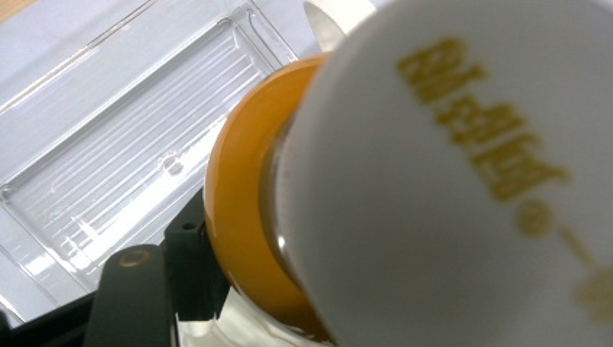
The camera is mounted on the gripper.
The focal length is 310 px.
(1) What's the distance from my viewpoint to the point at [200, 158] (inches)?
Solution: 11.2 inches, roughly.
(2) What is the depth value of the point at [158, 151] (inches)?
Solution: Somewhere near 11.0 inches.
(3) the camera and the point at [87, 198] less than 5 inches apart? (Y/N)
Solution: N
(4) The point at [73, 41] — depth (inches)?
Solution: Close to 10.6 inches.
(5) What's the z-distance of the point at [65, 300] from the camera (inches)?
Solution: The point at [65, 300] sits about 10.8 inches away.
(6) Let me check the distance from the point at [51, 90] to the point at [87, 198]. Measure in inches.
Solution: Just about 3.8 inches.
